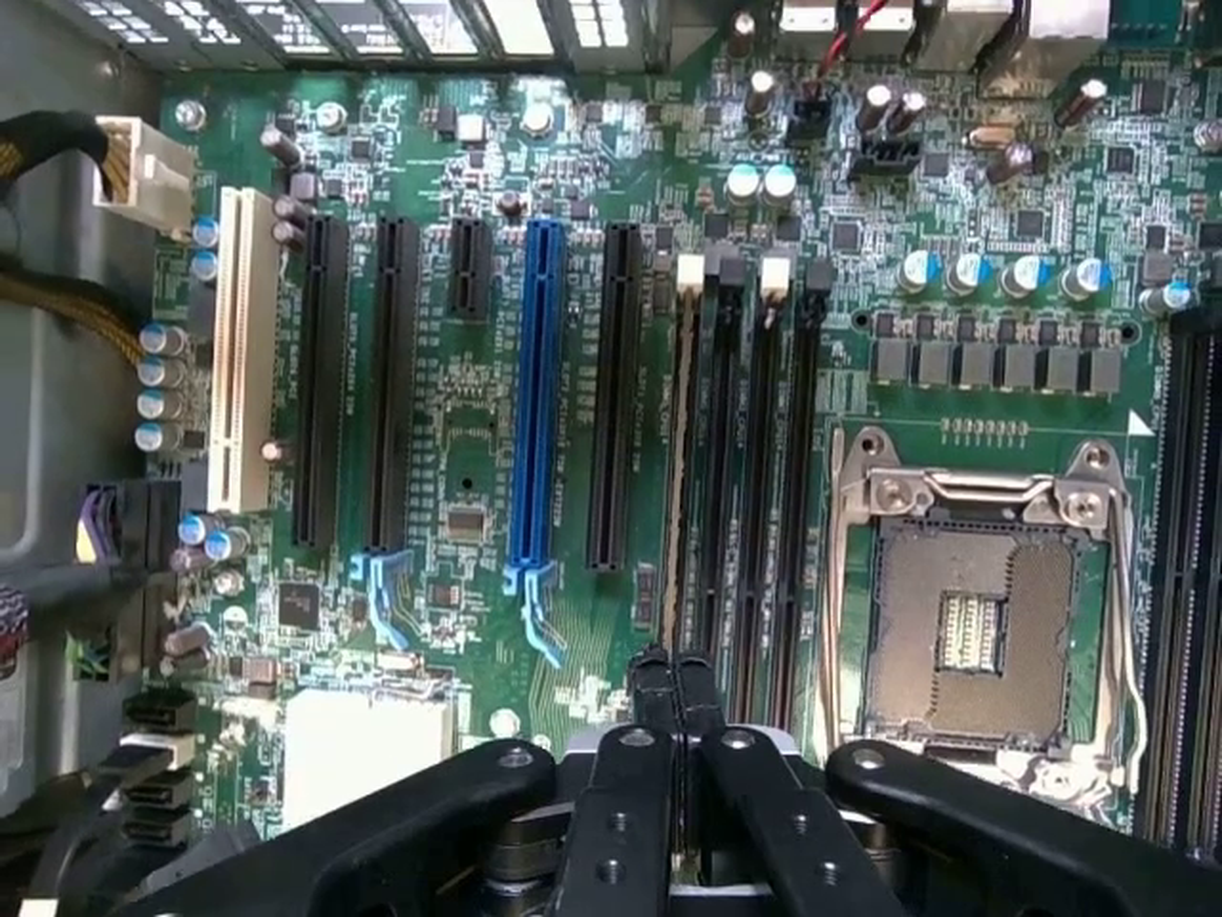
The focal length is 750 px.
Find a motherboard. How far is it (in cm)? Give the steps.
Position in the image: (757, 371)
Edges: (147, 420), (1192, 420)
Size in the image = 1192 - 147 = 1045 px
Real size ≈ 27.5 cm
Distance from the camera = focal length × real size / size in the image = 750 × 27.5 / 1045 = 19.7 cm
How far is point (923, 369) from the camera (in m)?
0.188
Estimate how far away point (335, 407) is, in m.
0.207
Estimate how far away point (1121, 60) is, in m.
0.188
